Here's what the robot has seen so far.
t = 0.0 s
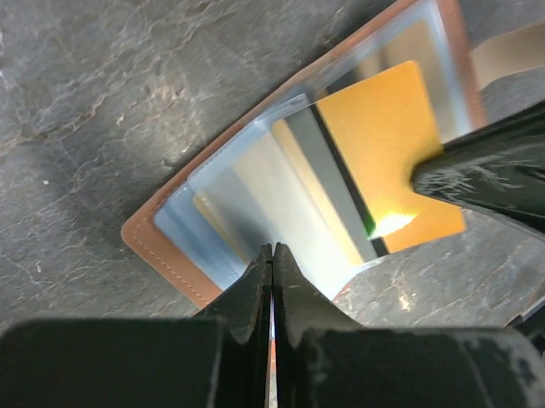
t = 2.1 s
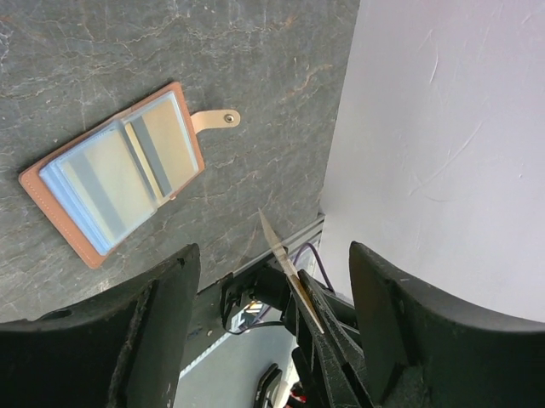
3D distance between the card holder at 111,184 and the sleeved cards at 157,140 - 5.9 cm
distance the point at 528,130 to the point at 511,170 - 7.6 cm
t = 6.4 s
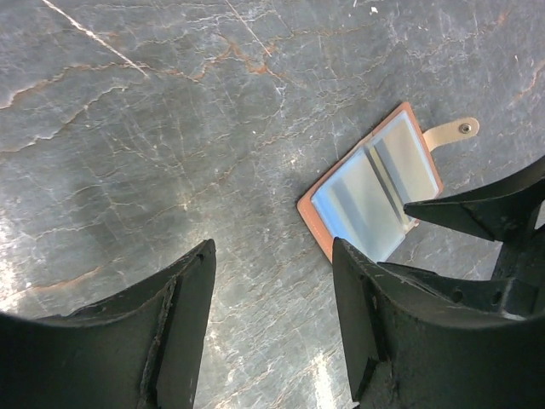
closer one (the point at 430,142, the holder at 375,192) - the holder at 375,192
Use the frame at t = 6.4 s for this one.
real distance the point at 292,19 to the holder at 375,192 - 15.3 cm
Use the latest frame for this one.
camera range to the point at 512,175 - 21.3 cm
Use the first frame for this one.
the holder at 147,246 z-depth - 13.6 cm
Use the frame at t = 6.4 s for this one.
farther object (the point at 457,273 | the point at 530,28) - the point at 530,28
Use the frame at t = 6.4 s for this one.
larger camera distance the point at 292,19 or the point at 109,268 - the point at 292,19
